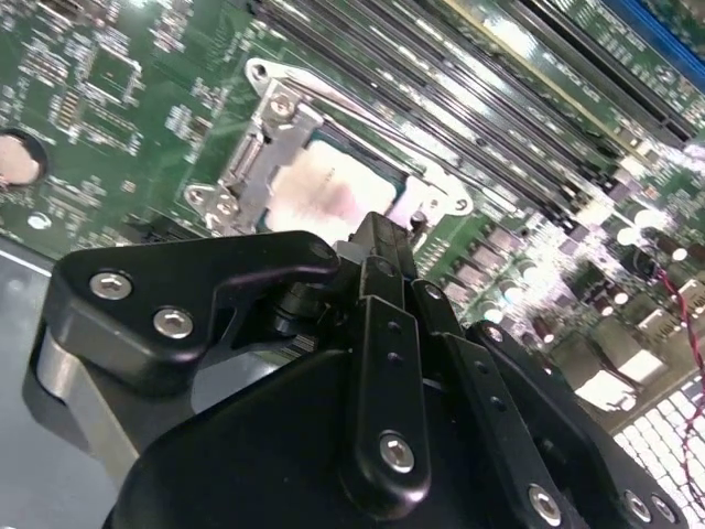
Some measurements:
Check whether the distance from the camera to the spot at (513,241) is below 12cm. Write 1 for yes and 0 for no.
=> 0
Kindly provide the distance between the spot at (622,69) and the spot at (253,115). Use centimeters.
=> 13.6cm
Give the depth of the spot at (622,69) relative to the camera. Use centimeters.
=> 15.5cm
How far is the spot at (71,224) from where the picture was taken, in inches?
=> 7.4in
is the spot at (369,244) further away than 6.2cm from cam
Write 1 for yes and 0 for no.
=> 1
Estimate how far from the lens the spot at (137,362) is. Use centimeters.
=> 6.6cm
